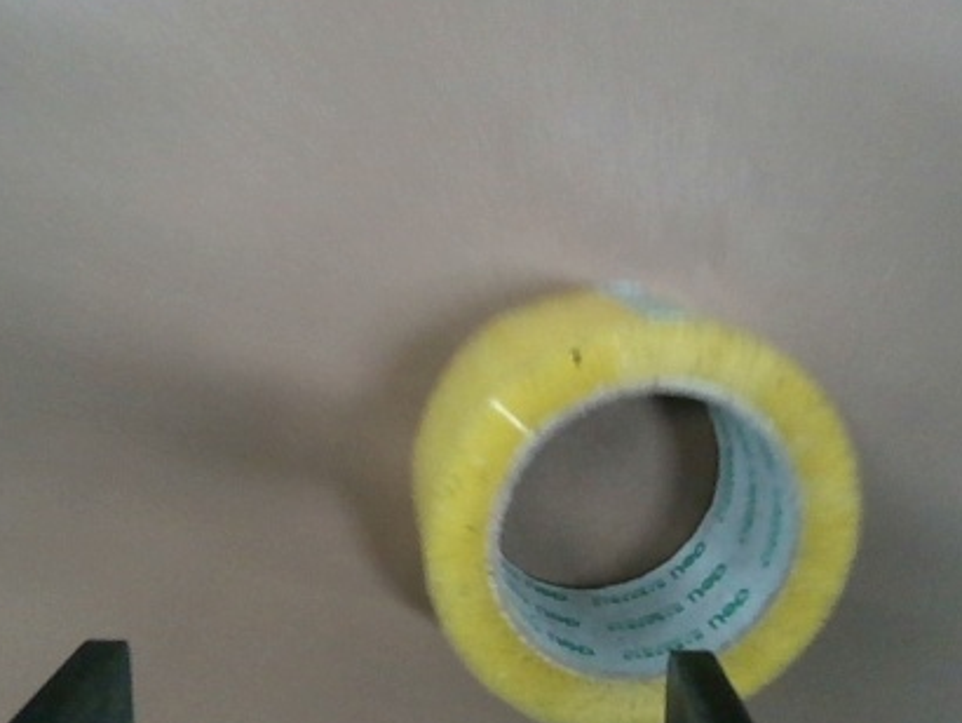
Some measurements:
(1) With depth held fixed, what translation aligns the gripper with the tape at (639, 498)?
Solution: To line the gripper up with the tape at (639, 498), it should move 0.063 m right and 0.012 m up.
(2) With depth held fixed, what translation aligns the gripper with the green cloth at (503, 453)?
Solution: I can't answer that: there isn't a green cloth in the photo.
